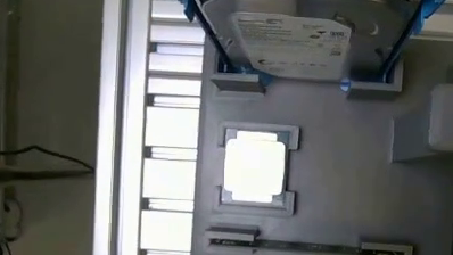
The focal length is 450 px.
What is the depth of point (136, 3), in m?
0.340
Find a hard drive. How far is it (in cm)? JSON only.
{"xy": [381, 11], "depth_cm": 19.5}
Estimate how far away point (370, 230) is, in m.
0.328
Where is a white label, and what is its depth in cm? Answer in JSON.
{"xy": [290, 33], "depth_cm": 22.9}
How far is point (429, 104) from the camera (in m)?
0.195
